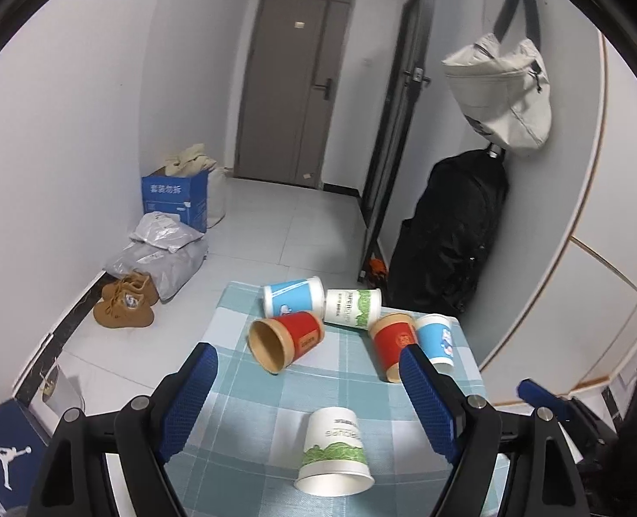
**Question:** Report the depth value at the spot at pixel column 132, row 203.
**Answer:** 101.4 centimeters

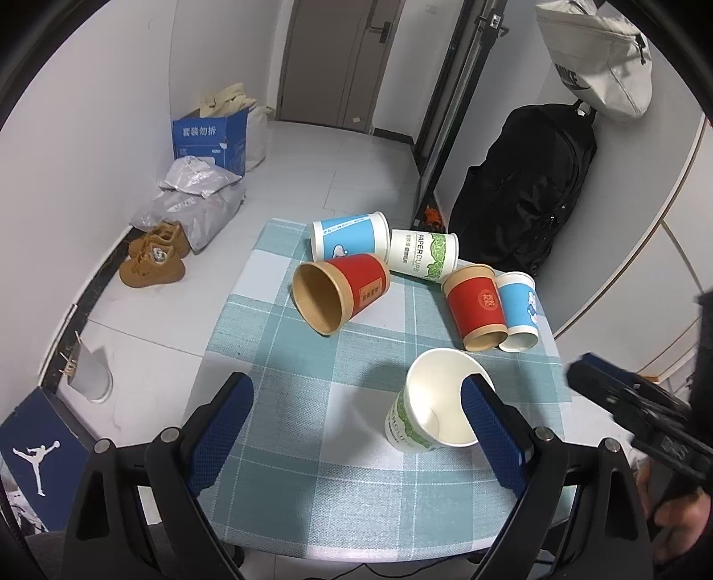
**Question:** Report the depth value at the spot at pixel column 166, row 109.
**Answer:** 69.8 centimeters

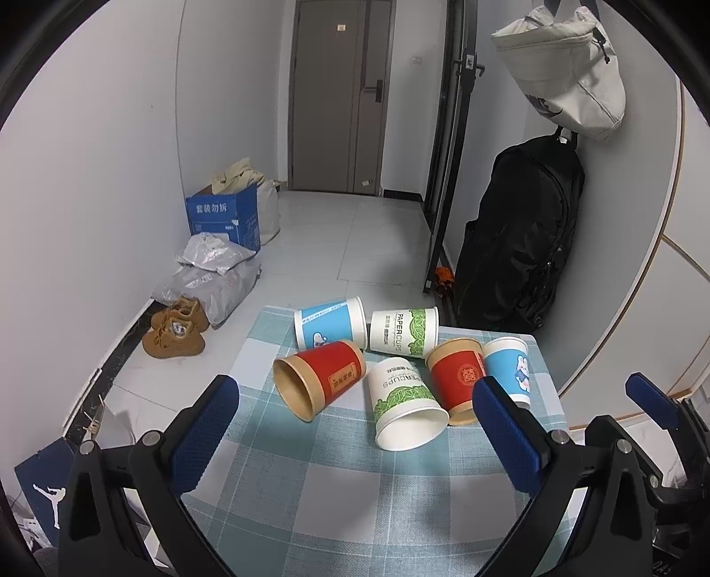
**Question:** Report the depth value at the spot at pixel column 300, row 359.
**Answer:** 25.5 centimeters

